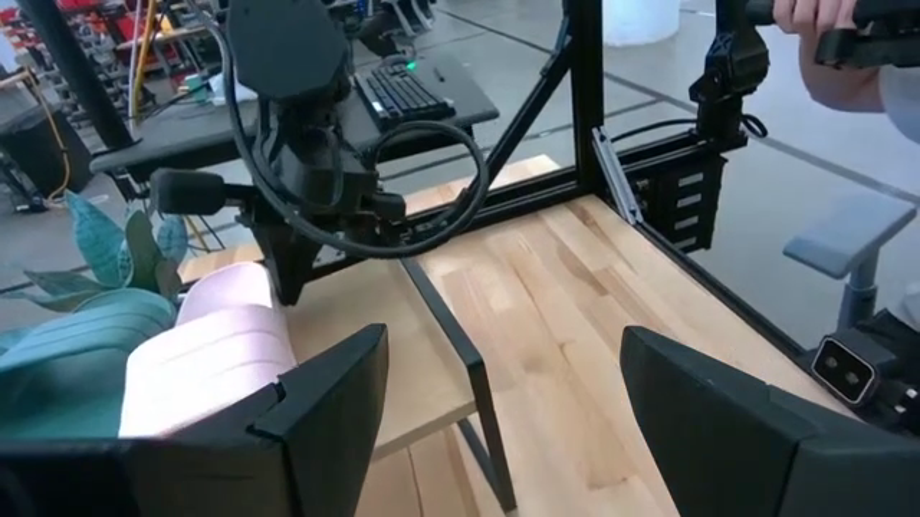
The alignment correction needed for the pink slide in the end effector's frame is 6.7 inches to the left and 3.9 inches down.
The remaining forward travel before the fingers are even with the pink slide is 6.0 inches.
